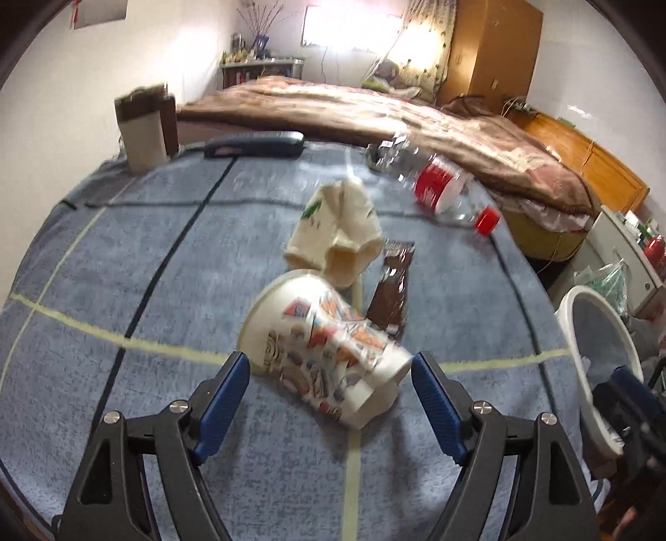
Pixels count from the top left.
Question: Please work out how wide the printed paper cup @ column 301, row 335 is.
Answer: 5.1 centimeters

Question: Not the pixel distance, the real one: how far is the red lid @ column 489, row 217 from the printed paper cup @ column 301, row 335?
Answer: 22.2 centimeters

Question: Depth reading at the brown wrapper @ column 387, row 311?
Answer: 16.6 centimeters

